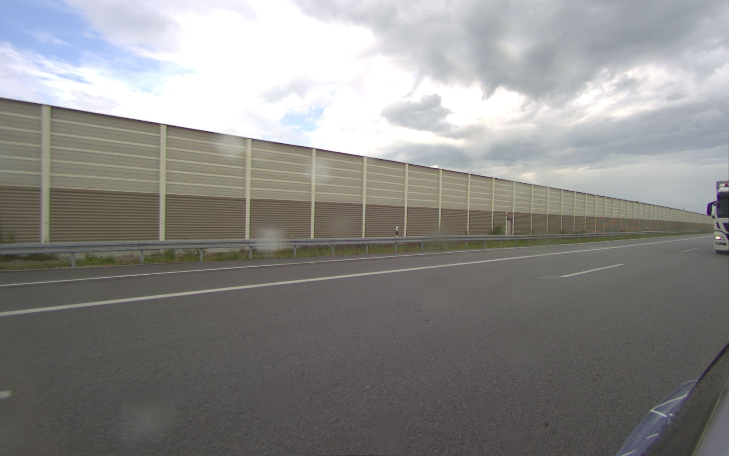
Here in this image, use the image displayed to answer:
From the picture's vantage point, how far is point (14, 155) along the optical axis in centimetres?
1376

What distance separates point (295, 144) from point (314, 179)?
216 centimetres

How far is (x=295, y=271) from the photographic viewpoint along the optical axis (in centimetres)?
1111

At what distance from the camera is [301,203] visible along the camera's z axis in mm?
21406

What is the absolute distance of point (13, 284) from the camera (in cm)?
873

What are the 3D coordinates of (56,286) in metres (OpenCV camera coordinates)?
(-6.87, 1.37, 8.55)

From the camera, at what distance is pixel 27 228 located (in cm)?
1390

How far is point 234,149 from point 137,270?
9154 millimetres

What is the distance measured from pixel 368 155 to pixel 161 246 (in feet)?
46.8

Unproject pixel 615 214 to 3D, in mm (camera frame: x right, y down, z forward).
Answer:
(39652, -1448, 58432)

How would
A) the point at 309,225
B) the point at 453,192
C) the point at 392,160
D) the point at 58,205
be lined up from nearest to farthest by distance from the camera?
the point at 58,205
the point at 309,225
the point at 392,160
the point at 453,192

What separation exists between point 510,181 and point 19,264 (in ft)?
119

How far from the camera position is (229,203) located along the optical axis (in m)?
18.8

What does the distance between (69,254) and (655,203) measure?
91.7 meters

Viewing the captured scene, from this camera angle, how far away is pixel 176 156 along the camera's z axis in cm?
1728

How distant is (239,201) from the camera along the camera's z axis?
62.6 ft

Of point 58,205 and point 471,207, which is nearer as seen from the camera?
point 58,205

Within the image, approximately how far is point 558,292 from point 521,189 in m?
33.1

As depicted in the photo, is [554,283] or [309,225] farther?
[309,225]

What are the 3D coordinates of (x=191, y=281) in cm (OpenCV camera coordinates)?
(-414, 137, 925)

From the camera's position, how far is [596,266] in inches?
517

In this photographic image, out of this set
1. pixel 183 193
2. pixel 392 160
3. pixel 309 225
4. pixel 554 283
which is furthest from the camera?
pixel 392 160

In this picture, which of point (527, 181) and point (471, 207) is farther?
point (527, 181)
